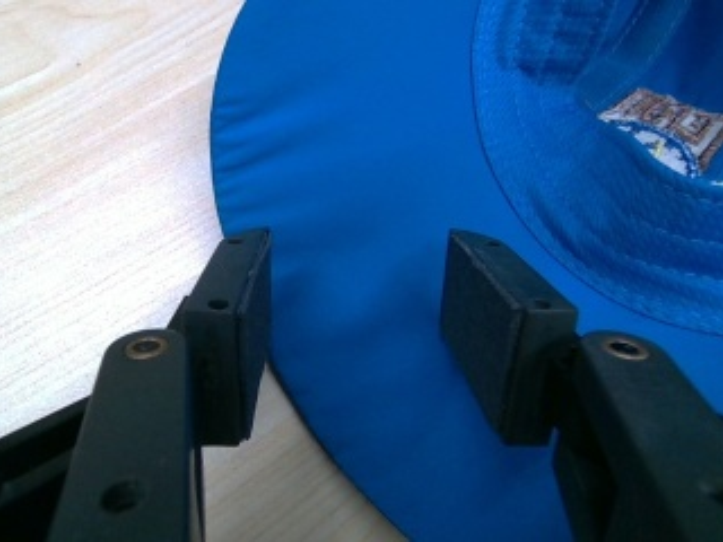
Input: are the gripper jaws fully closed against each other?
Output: no, they're open
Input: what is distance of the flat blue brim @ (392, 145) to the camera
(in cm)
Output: 12.5 cm
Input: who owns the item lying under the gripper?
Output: can't tell from the photo
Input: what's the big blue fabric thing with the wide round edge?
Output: a wide-brimmed hat
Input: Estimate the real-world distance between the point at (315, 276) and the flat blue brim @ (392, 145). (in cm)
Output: 4.2 cm
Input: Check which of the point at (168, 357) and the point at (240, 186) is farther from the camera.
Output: the point at (240, 186)
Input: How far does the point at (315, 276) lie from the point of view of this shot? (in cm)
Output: 10.7 cm
